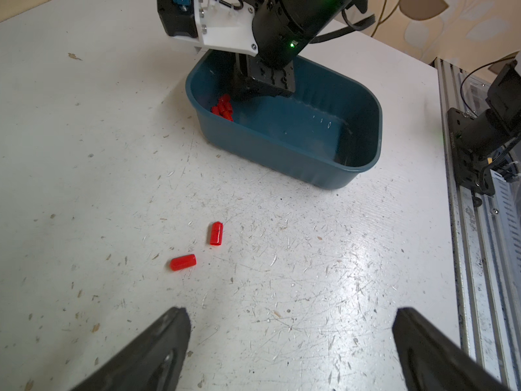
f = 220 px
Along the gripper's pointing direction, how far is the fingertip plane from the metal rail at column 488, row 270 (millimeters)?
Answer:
166 millimeters in the pointing direction.
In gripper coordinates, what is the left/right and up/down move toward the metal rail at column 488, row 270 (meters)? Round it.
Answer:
Move the gripper 0.28 meters to the right and 0.14 meters down.
